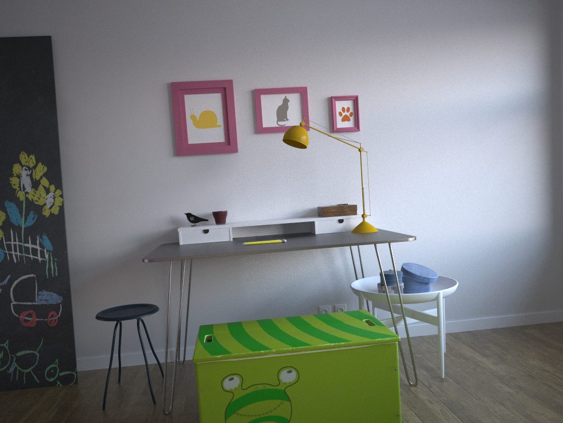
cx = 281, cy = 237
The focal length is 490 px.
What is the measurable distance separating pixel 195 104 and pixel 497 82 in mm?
1958

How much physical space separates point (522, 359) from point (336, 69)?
203cm

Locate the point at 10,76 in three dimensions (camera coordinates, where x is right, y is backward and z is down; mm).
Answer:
(-1561, -2800, -930)

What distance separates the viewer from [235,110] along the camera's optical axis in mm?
3011

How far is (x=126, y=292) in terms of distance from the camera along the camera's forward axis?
9.94 ft

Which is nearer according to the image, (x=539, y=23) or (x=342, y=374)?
(x=342, y=374)

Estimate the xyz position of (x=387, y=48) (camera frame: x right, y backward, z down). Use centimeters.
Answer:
(67, -308, -120)

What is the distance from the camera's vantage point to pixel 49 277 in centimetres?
281

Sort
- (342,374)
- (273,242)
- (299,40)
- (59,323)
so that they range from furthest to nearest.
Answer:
1. (299,40)
2. (59,323)
3. (273,242)
4. (342,374)

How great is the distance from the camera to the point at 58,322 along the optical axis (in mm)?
2811

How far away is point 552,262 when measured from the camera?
3332 millimetres

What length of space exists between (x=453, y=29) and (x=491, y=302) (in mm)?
1808

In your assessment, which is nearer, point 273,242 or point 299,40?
point 273,242

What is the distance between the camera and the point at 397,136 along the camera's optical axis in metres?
3.14

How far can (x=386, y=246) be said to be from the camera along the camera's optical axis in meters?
3.19

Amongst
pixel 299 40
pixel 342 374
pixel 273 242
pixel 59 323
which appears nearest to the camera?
pixel 342 374

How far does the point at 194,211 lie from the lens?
120 inches

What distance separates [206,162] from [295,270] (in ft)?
2.90

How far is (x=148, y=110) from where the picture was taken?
2.95 metres

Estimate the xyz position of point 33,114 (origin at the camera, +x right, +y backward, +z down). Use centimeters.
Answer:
(-143, -281, -71)

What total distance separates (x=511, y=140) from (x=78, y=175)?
9.10 ft

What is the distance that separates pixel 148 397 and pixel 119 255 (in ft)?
2.98

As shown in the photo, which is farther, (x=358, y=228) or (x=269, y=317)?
(x=269, y=317)
